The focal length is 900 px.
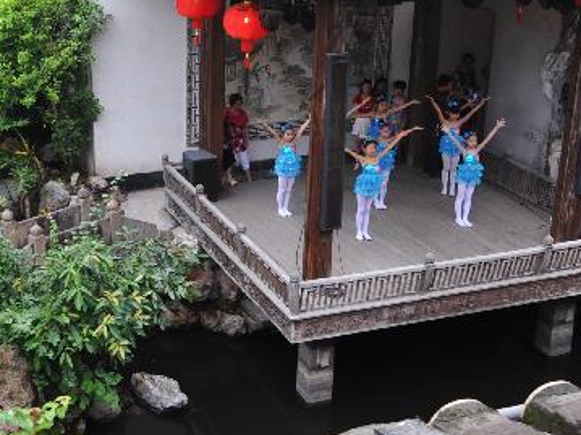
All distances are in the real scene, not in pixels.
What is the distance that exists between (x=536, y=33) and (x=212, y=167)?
4.34 metres

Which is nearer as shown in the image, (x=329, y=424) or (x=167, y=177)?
(x=329, y=424)

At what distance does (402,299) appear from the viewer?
26.9 ft

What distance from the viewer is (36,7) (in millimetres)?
10572

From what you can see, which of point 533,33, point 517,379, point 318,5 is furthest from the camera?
point 533,33

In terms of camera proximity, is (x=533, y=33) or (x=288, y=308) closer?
(x=288, y=308)

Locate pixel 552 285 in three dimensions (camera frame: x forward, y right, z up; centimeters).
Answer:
(898, 249, -66)

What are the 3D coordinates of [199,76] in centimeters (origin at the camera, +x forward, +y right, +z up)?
(1029, -105, 161)

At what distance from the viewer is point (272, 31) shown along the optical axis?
11.7 metres

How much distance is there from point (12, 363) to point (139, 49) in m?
5.38

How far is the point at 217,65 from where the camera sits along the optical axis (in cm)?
1008

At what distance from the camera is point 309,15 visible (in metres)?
10.6

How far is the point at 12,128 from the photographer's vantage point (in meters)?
11.1

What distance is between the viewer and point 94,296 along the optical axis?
304 inches

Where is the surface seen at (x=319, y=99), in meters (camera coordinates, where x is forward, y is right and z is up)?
(7.75, 0.23, 1.01)

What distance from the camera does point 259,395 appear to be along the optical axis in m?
9.02

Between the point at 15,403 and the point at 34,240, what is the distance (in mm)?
1842

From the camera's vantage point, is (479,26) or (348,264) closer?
(348,264)

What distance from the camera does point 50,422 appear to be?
6.32 ft

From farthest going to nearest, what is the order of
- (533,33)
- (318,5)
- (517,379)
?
(533,33), (517,379), (318,5)

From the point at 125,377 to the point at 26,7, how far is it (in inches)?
186

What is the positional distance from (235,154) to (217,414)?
139 inches

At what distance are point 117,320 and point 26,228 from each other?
2.18 meters
